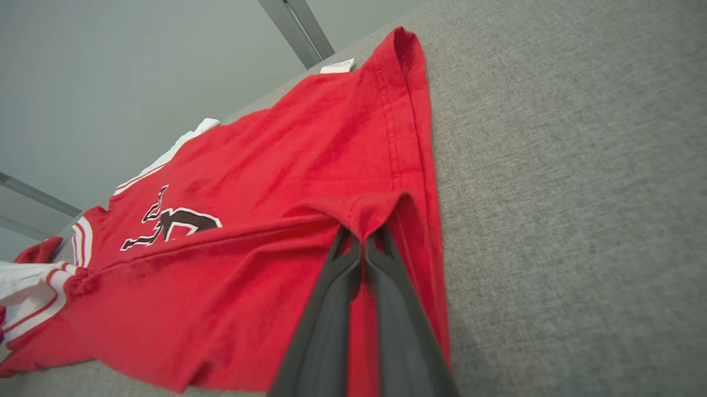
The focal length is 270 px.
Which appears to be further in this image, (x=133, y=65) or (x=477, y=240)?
(x=133, y=65)

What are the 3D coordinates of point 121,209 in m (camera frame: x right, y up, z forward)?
(-0.248, -0.013, 0.279)

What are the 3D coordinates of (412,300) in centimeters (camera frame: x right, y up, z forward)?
(1.4, -2.5, 6.6)

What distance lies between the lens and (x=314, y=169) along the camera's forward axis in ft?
0.52

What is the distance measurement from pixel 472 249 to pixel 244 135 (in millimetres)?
190

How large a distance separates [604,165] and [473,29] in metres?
0.13

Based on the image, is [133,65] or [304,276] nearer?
[304,276]

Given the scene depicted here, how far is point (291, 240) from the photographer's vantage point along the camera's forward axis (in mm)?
130

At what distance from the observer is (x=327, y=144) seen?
6.35 inches

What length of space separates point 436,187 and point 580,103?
7.1 cm

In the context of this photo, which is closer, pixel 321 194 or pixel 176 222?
pixel 321 194

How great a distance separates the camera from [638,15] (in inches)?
4.96

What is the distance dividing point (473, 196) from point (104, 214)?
0.38 metres

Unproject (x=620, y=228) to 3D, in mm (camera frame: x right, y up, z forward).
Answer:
(87, -10, 85)

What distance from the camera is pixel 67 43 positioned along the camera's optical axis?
45.8 centimetres

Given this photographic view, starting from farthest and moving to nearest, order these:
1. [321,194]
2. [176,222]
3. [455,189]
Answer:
1. [176,222]
2. [321,194]
3. [455,189]

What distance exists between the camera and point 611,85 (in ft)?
0.37

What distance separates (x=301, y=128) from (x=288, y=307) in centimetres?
12.3

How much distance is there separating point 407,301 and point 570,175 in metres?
0.08

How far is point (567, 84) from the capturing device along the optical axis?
0.12 metres

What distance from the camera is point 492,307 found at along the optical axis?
0.09m

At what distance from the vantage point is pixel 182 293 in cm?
14.9

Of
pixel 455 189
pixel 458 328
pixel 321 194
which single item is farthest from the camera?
pixel 321 194
